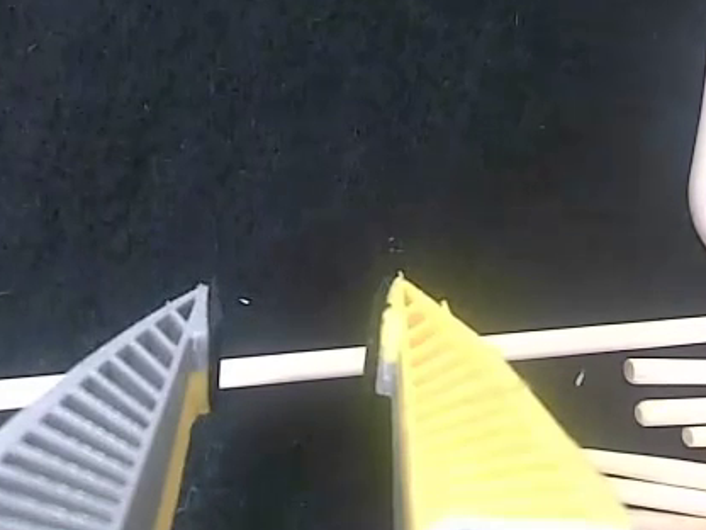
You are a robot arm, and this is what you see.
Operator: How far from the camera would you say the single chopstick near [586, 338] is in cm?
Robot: 17.9 centimeters.
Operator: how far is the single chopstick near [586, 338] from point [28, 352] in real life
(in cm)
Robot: Approximately 12.1 centimeters.
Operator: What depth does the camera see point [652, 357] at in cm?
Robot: I'd say 18.2 centimeters.
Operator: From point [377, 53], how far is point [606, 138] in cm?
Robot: Around 5.7 centimeters, point to point.
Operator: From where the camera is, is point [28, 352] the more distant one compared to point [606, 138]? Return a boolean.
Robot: False
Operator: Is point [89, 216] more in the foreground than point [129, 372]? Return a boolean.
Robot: False
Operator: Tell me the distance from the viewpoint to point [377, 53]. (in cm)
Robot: 17.5 centimeters.
